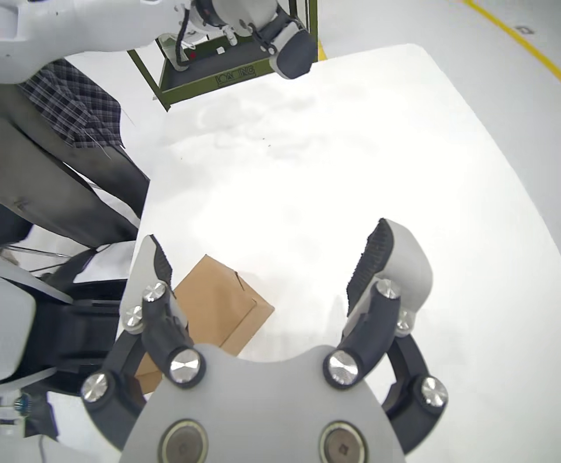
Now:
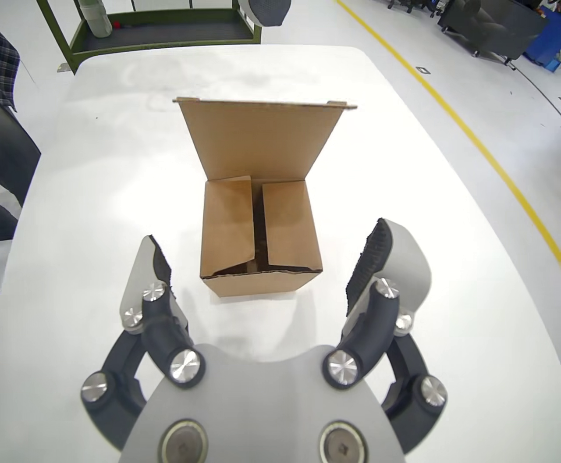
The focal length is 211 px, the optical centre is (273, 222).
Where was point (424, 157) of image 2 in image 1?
[483, 168]
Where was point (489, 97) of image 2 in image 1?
out of view
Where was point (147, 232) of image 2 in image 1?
[214, 249]
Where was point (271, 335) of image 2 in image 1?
[297, 339]
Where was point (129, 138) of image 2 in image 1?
[202, 173]
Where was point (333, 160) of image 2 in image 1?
[371, 181]
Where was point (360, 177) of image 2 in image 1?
[398, 197]
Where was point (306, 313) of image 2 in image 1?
[328, 326]
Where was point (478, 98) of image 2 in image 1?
out of view
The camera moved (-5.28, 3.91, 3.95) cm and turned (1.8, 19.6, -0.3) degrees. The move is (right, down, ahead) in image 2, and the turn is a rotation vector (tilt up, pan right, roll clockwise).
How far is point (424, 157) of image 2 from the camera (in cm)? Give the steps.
In image 1: (483, 168)
Lens distortion: too large to triangulate
Depth ≈ 32.3 cm
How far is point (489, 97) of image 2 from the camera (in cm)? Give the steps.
In image 1: out of view, so can't triangulate
Depth ≈ 208.1 cm
